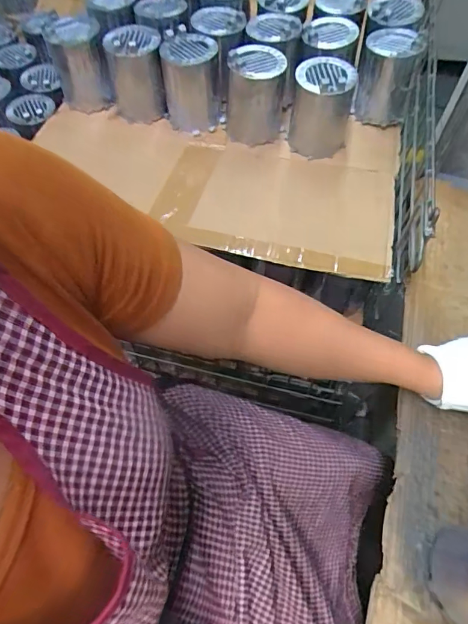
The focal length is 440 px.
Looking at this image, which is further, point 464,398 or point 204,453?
point 204,453

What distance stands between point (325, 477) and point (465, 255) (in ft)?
1.20

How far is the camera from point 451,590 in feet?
1.22

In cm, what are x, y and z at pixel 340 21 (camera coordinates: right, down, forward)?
(17.2, -46.9, 70.5)

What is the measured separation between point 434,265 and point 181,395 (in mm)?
374

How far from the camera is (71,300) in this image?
0.877ft

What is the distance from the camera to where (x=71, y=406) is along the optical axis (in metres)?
0.26

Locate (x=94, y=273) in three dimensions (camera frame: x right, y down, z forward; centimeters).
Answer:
(-8.8, -2.4, 27.7)

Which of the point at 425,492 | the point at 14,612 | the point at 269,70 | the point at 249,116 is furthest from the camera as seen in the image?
the point at 249,116

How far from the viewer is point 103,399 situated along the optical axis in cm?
28.0

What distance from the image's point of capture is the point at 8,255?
23.0cm

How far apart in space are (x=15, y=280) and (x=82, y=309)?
0.160ft

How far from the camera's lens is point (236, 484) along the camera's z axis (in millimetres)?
547

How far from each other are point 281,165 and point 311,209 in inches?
3.68

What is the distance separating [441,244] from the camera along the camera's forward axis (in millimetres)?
584

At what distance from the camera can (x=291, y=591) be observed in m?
0.54

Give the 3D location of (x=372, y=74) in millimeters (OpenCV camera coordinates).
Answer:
(220, -378, 697)

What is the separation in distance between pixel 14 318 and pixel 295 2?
0.75 metres

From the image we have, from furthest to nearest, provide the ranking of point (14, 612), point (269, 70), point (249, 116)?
1. point (249, 116)
2. point (269, 70)
3. point (14, 612)

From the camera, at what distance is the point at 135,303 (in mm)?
308

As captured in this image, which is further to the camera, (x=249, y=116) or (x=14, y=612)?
(x=249, y=116)

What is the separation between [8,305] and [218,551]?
41.2cm

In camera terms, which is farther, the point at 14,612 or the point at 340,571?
the point at 340,571
